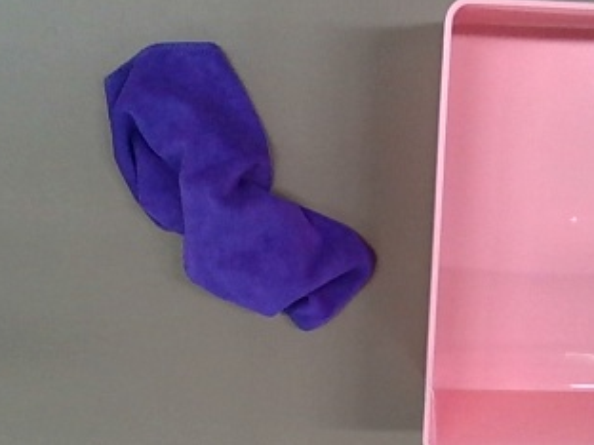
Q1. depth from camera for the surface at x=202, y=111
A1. 56.5 cm.

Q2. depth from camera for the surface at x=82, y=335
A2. 63.7 cm.

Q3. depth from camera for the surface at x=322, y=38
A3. 56.8 cm.

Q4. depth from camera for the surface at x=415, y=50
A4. 56.3 cm.

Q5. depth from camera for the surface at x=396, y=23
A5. 56.0 cm.

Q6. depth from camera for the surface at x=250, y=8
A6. 56.9 cm.

